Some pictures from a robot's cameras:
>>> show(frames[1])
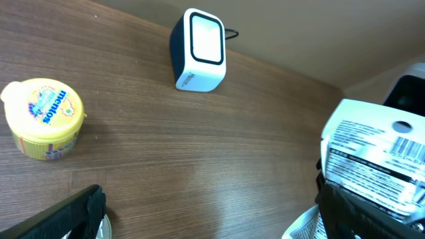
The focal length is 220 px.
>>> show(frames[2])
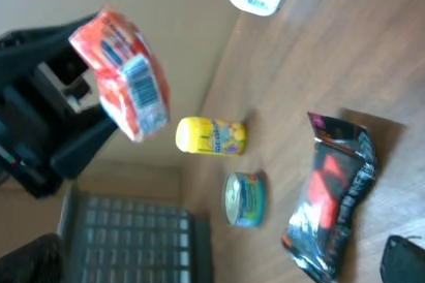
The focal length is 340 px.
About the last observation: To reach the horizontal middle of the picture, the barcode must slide right.
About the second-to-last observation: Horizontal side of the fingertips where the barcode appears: right
